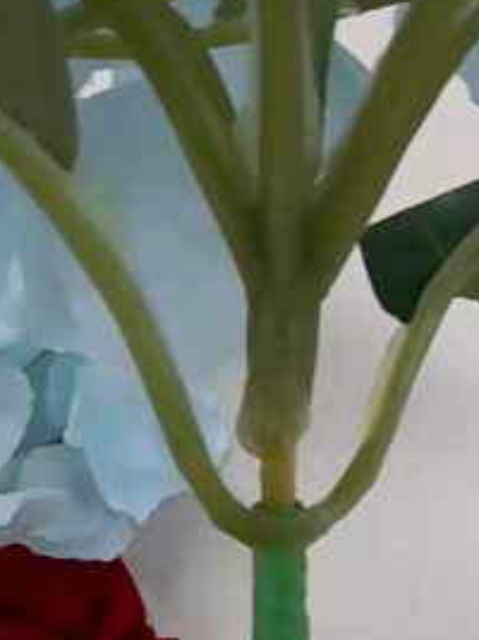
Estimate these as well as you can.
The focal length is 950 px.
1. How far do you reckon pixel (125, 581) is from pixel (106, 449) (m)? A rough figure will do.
About 0.04 metres, straight-line.
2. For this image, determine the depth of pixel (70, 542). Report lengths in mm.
About 238 millimetres.
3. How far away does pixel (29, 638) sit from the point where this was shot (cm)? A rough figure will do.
It's about 20 centimetres away.
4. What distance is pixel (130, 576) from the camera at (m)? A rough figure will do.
I'd say 0.24 metres.
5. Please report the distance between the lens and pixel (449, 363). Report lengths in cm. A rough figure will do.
About 25 centimetres.
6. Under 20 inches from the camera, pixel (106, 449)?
yes
